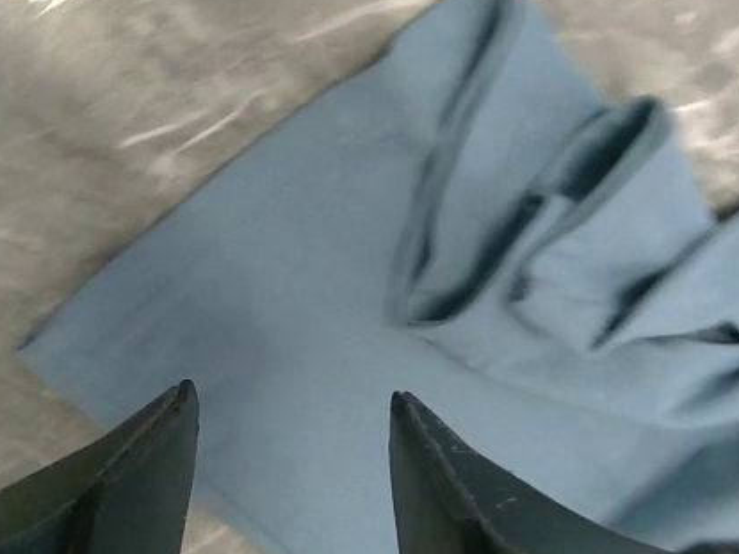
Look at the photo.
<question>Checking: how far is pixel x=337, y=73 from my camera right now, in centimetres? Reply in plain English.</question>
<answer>Pixel x=337, y=73 is at a depth of 20.6 centimetres.</answer>
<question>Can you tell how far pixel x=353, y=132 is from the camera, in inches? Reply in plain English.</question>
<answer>Pixel x=353, y=132 sits 8.4 inches from the camera.</answer>
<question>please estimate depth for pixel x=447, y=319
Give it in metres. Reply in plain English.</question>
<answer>From the viewpoint of this photo, pixel x=447, y=319 is 0.229 metres away.</answer>
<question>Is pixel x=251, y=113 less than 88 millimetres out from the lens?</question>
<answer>No</answer>
